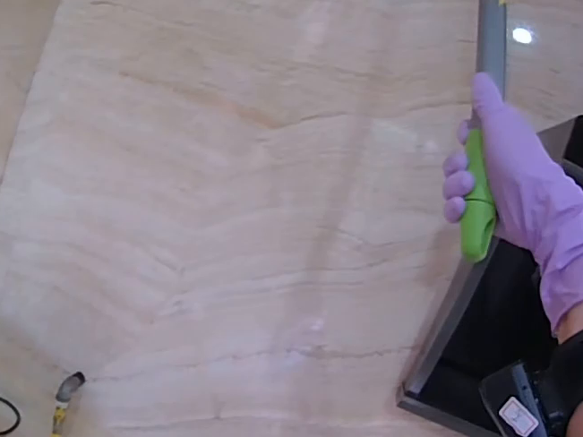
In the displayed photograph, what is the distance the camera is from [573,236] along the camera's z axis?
28.8 cm

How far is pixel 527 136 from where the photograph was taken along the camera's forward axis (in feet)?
1.15

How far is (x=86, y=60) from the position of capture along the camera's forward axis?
37.04 inches

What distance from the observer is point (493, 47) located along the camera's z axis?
40.2 centimetres

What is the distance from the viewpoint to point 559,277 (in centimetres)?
30.1

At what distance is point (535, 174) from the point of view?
0.32m

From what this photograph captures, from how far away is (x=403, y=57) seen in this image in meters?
0.87

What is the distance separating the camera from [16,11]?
0.86 m

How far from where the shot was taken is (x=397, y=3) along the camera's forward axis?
87.5cm

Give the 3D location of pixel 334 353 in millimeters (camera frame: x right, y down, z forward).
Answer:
(74, 223, 895)
